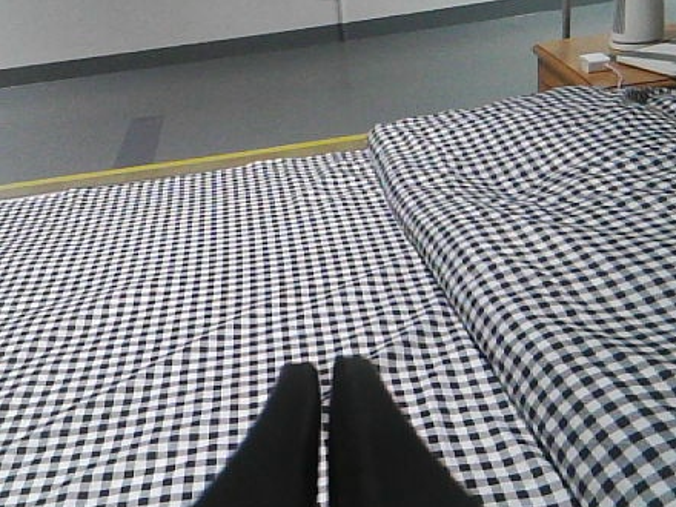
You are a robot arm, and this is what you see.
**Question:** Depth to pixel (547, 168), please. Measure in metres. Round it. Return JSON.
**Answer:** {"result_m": 1.16}

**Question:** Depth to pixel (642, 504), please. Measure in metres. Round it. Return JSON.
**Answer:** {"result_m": 0.59}

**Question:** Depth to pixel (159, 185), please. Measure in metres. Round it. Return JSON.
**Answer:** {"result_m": 1.48}

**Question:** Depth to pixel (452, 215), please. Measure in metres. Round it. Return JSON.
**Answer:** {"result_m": 1.06}

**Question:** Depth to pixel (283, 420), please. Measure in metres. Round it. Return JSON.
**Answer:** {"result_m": 0.10}

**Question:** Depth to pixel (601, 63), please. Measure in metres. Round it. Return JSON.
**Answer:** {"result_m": 1.80}

